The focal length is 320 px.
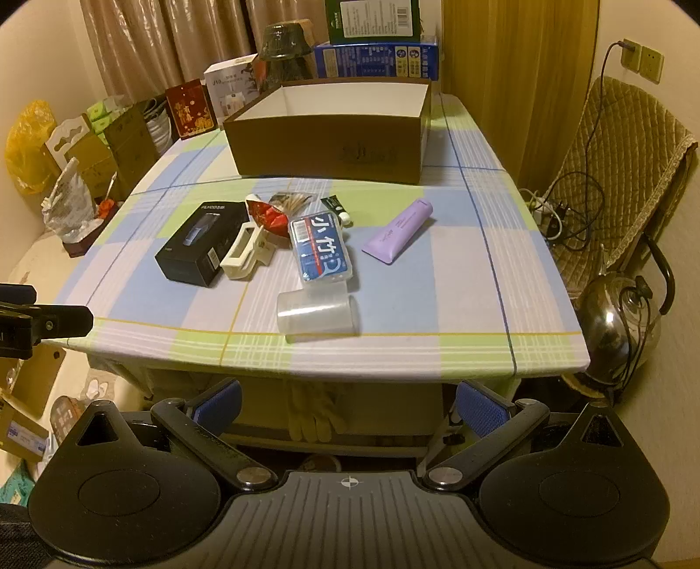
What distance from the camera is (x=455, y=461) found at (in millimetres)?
62

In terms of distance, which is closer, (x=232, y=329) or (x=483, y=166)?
(x=232, y=329)

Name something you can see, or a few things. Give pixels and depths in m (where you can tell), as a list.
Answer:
- black shaver box [204,244]: 0.374 m
- clear plastic cup [317,313]
- metal kettle [620,328]: 0.471 m
- red packet [269,214]: 0.391 m
- blue label [322,249]: 0.348 m
- purple tube [400,231]: 0.391 m

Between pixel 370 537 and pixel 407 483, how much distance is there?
0.016 metres

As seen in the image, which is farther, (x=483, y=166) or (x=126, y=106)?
(x=126, y=106)

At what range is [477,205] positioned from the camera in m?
0.446

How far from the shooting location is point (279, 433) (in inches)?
27.01

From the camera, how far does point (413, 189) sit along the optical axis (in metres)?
0.483

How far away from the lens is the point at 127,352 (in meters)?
0.333

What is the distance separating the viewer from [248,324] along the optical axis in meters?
0.345

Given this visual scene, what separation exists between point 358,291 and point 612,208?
2.459 ft

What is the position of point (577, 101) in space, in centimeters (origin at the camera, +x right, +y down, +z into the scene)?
(73.1, -64.5, 70.5)

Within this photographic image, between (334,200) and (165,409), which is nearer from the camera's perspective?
(165,409)

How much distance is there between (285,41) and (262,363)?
0.680 meters

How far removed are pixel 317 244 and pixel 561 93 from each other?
0.978 m

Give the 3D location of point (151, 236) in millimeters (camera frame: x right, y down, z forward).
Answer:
(-340, -116, 482)

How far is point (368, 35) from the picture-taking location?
52.9cm

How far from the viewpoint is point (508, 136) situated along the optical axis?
0.861 m
